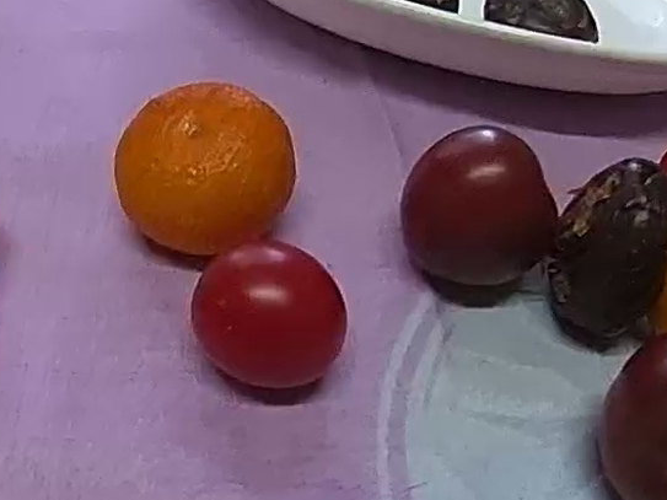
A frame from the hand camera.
Scanning the photo from top to bottom, which of the mandarin seen at [206, 167] or the small tomato seen at [270, 315] would you reach first?
the mandarin
After the wrist spins the camera 360 degrees about its viewing axis, where does the mandarin seen at [206, 167] appear, left or right?
left
